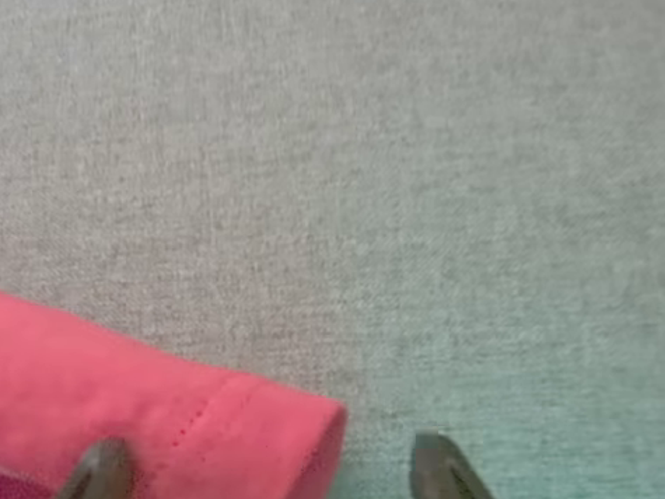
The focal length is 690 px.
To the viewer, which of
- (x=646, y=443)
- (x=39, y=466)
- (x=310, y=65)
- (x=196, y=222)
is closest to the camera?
(x=39, y=466)

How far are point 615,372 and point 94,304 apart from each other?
102mm

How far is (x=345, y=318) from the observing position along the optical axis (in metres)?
0.136

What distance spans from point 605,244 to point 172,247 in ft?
0.283

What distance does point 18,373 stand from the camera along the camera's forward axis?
101 mm

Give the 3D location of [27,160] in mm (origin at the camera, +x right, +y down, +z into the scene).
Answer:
(-72, -21, 165)

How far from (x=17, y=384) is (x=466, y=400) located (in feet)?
0.255

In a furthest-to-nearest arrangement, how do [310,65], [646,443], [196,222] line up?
[310,65] → [196,222] → [646,443]

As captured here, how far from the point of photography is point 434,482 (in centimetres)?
9.2

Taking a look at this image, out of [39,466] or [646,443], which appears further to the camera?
[646,443]

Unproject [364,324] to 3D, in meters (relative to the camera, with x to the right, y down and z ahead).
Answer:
(0.006, 0.014, 0.135)

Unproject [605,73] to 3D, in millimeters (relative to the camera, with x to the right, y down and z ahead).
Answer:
(57, -36, 164)

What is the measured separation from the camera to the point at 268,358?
133 millimetres

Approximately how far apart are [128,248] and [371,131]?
0.192 ft

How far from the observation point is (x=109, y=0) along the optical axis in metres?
0.193

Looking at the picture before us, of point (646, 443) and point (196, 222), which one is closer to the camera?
point (646, 443)

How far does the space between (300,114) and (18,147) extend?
0.068m

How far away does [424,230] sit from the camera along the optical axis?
0.145 meters

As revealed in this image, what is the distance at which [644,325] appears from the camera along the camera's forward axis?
13.2 cm

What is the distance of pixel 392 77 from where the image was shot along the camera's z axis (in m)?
0.168

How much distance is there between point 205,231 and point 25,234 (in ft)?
0.137

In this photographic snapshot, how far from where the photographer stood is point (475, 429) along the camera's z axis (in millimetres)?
123
